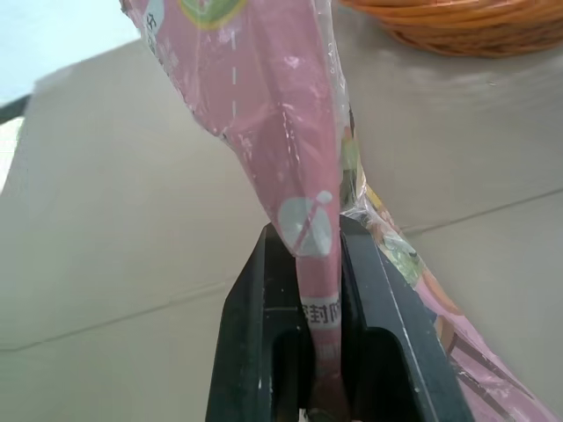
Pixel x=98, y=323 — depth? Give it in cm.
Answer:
25.7 cm
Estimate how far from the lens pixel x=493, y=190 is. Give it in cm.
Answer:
21.9 cm
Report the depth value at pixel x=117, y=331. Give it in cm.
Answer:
24.8 cm
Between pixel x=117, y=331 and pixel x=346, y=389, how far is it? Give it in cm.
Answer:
23.4 cm
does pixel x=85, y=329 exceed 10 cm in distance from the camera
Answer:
yes
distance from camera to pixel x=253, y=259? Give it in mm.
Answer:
67 mm
